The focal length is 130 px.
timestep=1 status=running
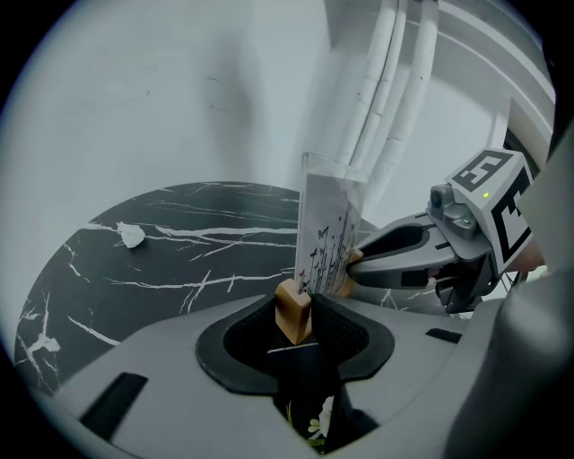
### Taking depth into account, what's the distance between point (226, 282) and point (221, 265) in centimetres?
2.6

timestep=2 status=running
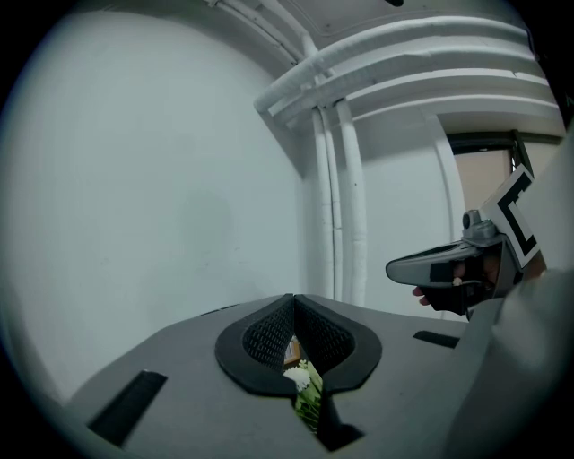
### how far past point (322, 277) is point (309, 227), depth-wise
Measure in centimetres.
26.5

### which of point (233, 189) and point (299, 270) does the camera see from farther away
point (299, 270)

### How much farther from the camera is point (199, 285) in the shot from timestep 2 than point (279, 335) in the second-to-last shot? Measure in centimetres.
40.2

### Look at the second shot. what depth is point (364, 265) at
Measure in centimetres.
65.7

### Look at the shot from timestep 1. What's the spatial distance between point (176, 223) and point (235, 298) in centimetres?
16.5

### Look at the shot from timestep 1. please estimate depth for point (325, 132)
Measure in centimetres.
65.1

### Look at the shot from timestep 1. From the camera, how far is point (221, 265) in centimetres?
15.5

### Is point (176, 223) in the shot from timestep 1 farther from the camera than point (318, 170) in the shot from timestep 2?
No

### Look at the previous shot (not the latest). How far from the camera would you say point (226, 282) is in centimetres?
14.0

